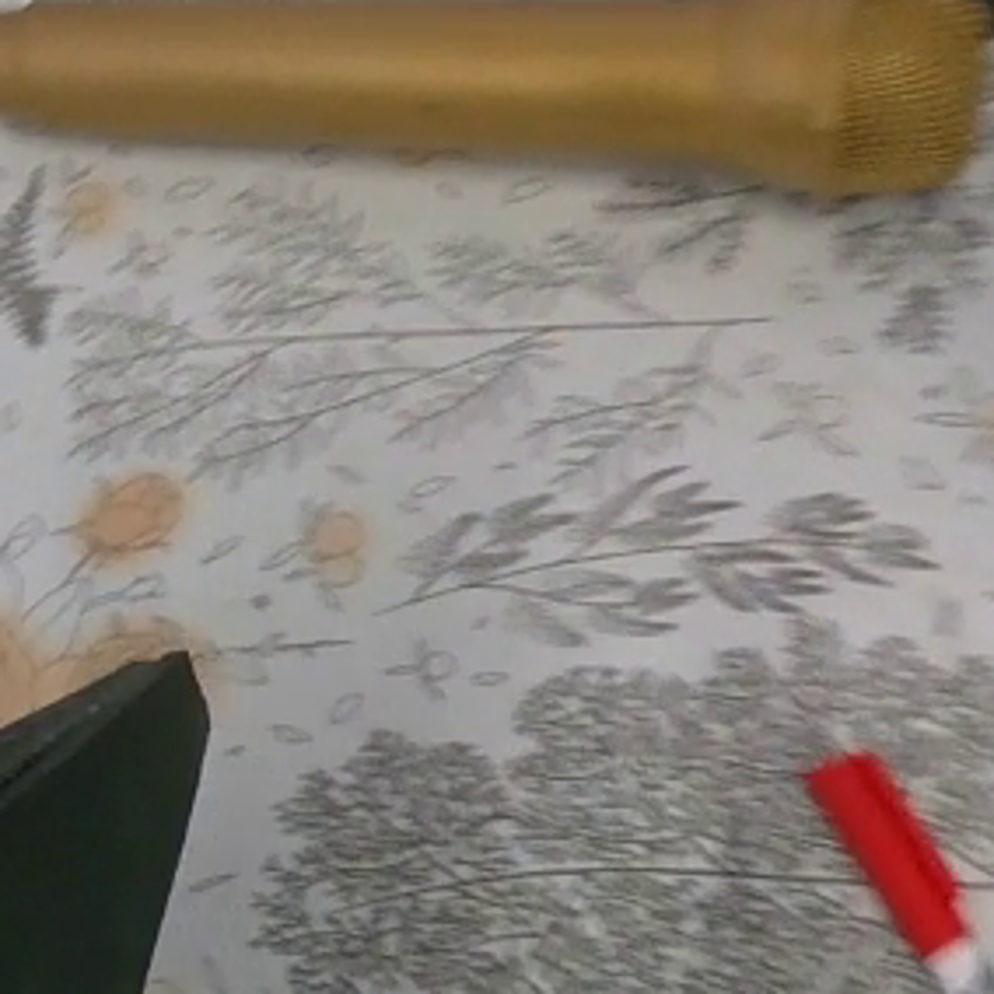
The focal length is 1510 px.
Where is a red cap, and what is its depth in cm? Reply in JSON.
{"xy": [880, 827], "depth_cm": 27.8}
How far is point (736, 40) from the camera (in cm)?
30.8
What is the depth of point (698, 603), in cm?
30.4
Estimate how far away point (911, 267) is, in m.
0.332
